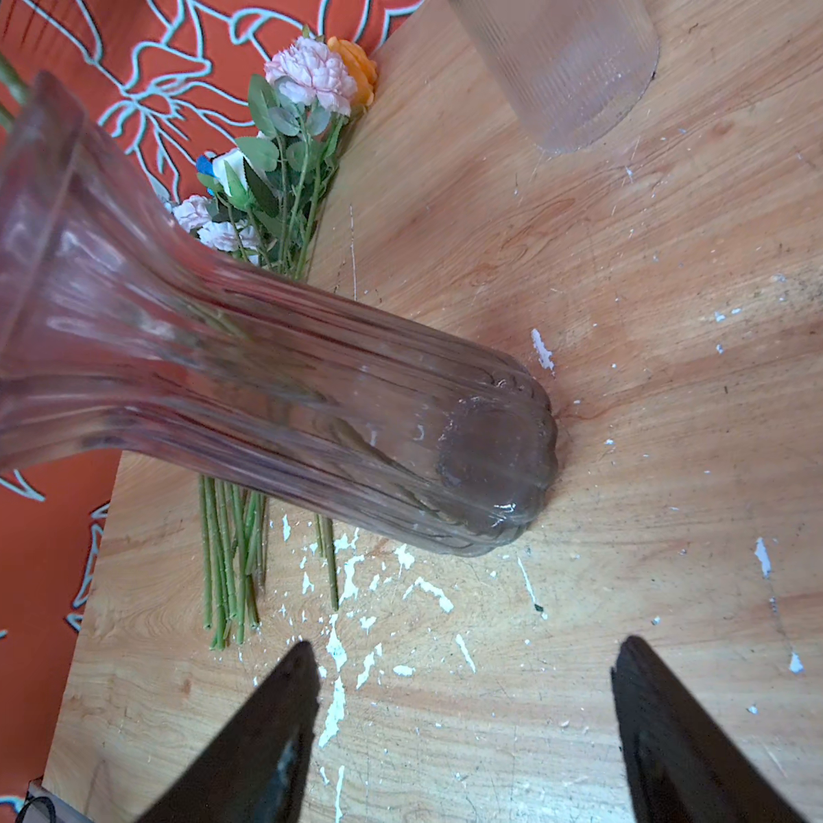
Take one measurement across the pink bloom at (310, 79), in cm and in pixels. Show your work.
Actual size ~ 5.7 cm
Edges: (302, 104), (323, 43)
Apparent size = sqrt((323 - 302)**2 + (104 - 43)**2) = 65 px
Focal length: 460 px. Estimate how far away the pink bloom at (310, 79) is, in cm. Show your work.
Distance from the camera = focal length * actual size / apparent size = 460 * 5.7 / 65 = 40.3 cm
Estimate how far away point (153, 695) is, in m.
0.440
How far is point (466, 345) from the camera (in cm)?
21.0
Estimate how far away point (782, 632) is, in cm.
16.4
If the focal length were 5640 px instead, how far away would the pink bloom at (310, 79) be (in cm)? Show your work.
Distance from the camera = focal length * actual size / apparent size = 5640 * 5.7 / 65 = 494.6 cm
